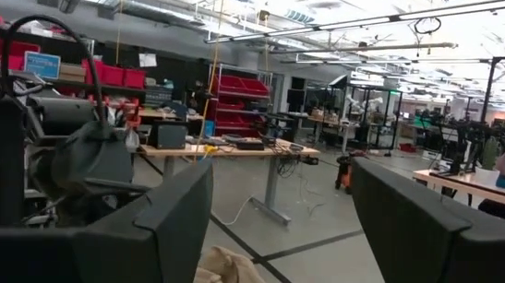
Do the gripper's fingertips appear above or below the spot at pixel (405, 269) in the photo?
above
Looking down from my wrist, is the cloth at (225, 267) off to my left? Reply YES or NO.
YES
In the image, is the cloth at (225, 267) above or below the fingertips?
below
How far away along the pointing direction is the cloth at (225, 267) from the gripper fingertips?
25.0 cm
